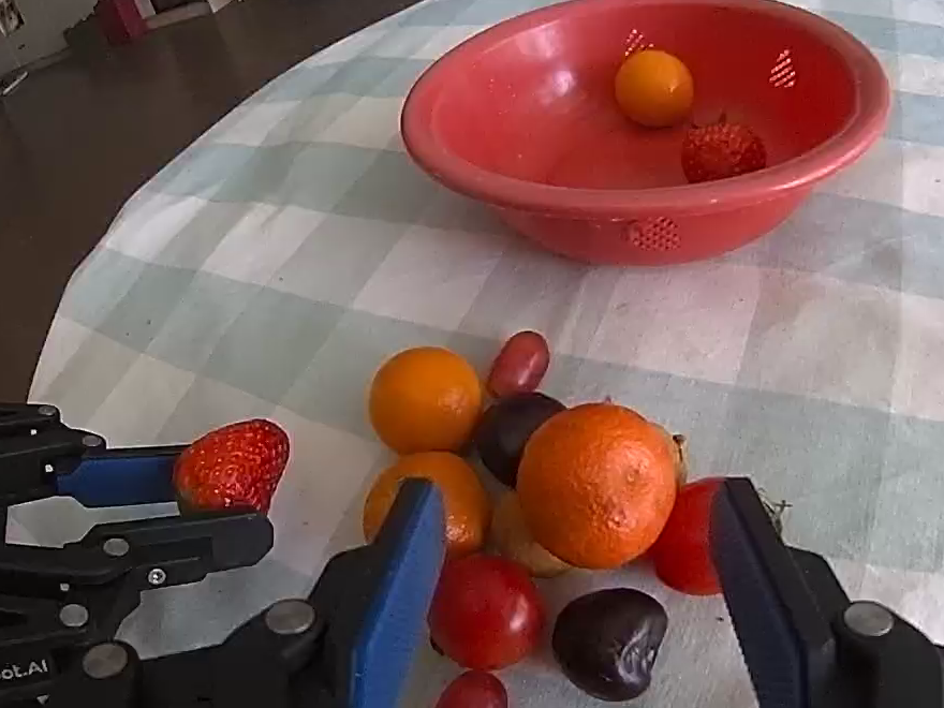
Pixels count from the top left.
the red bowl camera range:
0.305 metres
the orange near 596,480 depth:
0.144 metres
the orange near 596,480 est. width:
0.037 metres
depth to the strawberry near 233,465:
0.167 metres
